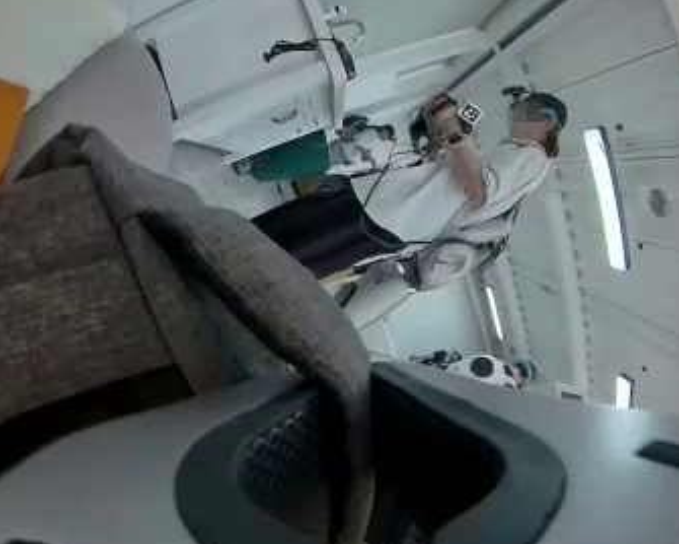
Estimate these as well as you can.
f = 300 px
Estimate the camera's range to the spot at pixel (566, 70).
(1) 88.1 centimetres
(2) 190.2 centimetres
2
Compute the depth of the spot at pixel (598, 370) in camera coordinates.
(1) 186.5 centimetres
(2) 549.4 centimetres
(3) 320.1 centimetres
3
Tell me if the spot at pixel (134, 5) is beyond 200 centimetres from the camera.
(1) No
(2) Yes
1
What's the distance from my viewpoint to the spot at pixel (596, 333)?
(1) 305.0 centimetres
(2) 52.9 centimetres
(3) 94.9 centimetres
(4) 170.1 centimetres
1
